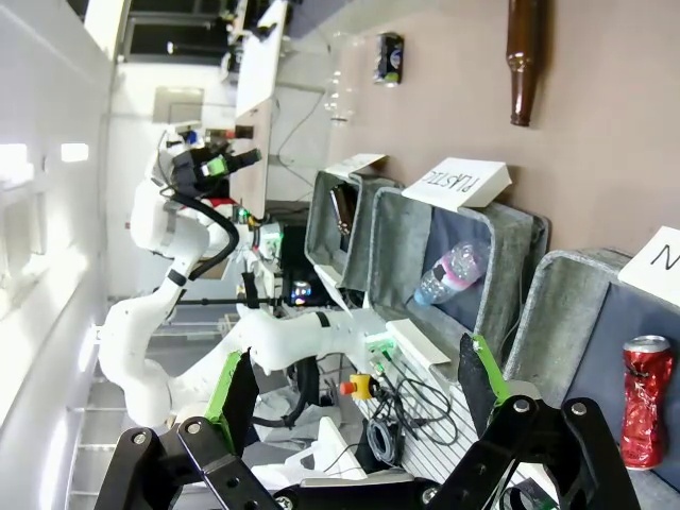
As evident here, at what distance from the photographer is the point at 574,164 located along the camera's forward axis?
1.277 ft

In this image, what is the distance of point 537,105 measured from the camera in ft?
1.408

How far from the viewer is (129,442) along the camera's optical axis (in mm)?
90

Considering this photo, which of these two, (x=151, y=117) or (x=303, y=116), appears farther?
(x=151, y=117)

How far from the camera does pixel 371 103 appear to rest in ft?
2.754

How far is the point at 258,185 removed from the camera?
6.392ft

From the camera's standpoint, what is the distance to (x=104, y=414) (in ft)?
10.493

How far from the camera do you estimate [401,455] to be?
0.980 meters

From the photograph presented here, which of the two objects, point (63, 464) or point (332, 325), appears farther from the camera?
point (63, 464)

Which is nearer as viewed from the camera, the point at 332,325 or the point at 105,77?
the point at 332,325

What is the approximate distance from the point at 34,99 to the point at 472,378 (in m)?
3.613

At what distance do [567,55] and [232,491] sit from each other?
0.522 m

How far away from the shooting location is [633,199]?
0.319 meters

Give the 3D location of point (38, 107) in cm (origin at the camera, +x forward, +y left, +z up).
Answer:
(239.2, 256.4, 131.4)

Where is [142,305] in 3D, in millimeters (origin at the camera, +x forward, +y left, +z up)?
(792, 443, -97)

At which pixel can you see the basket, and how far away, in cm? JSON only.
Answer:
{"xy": [563, 308], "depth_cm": 37.1}

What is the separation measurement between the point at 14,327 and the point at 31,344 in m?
0.309

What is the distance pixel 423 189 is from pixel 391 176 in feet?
0.841

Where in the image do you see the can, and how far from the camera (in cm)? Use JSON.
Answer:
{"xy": [390, 58], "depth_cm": 70.0}
